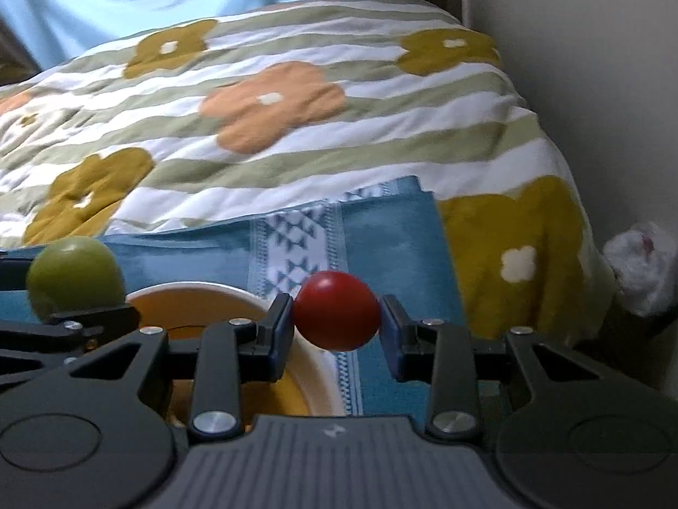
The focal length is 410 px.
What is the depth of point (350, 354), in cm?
23.9
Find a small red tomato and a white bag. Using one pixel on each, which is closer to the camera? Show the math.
Small red tomato: pixel (334, 306), depth ≈ 13.1 cm
White bag: pixel (642, 254), depth ≈ 53.2 cm
Compare the depths: 13.1 < 53.2
Closer to the camera: small red tomato
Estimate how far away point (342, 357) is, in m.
0.239
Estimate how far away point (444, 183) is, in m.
0.573
